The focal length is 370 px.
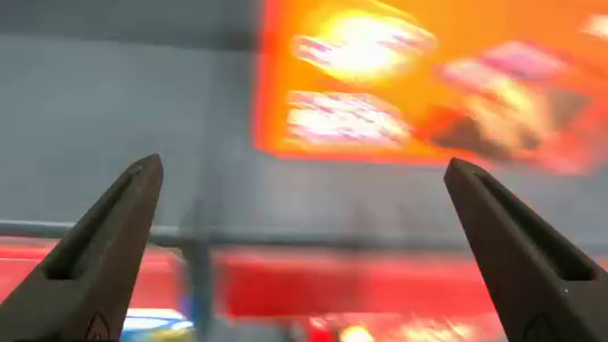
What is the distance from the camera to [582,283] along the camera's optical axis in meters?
0.078

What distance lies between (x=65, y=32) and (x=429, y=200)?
24.6 centimetres

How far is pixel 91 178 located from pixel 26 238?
3.8 centimetres

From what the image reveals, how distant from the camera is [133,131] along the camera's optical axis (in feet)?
0.647

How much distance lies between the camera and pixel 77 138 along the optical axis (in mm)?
190

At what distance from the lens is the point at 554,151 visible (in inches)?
8.31

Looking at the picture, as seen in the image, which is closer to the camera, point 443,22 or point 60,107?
point 443,22

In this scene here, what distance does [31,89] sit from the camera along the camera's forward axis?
0.203 meters

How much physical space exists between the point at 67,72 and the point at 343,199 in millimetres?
180

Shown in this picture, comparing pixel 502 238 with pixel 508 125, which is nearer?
pixel 502 238

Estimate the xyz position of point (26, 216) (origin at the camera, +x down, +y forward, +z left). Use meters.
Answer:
(0.021, 0.164, 0.130)

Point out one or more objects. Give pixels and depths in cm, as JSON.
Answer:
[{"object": "orange box", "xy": [430, 77], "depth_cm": 16.4}]

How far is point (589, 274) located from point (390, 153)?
0.127 m

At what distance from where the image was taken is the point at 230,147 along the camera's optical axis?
0.655 feet

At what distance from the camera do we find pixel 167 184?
18.3 cm

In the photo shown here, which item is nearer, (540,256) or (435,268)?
(540,256)

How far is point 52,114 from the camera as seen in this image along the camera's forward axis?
0.643ft

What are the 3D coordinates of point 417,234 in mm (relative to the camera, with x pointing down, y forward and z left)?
(31, 185, -55)
